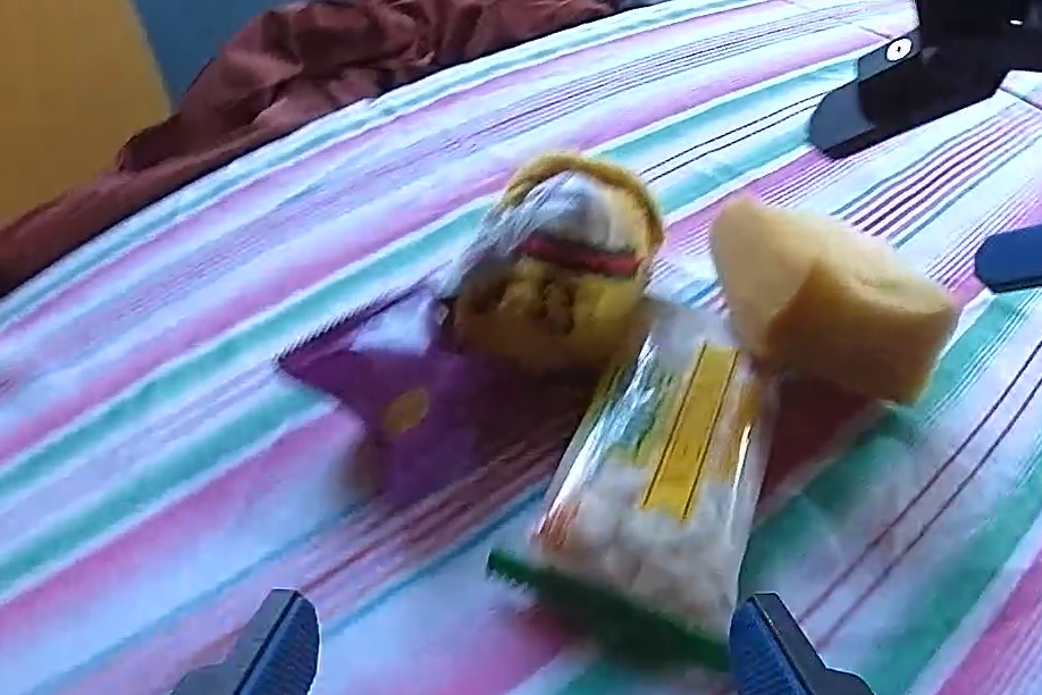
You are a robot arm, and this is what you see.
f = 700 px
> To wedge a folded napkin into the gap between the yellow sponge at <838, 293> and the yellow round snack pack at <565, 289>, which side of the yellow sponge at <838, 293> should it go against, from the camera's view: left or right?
left
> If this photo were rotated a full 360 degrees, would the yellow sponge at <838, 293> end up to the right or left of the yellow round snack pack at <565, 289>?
right
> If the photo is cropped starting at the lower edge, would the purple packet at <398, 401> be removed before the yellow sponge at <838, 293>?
yes
